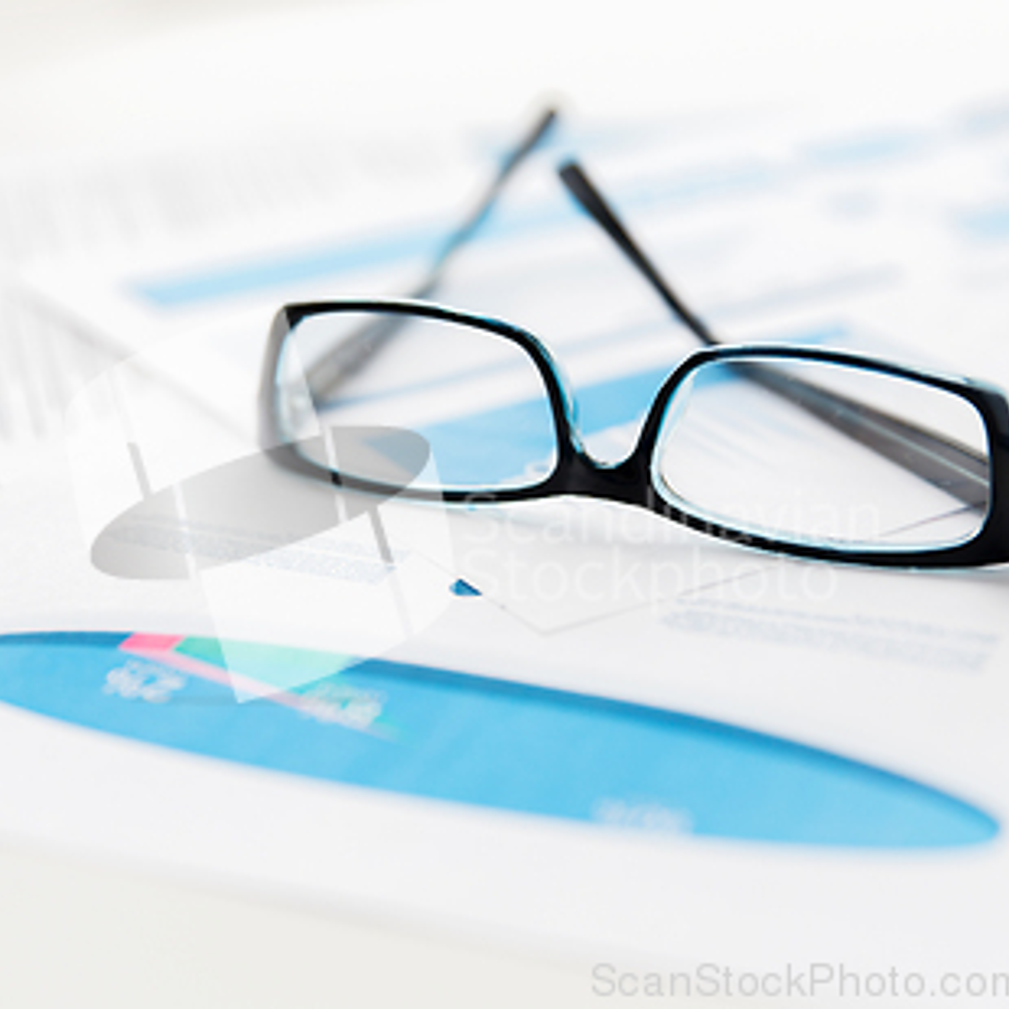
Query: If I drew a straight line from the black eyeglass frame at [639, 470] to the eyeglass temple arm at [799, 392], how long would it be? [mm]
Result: 39
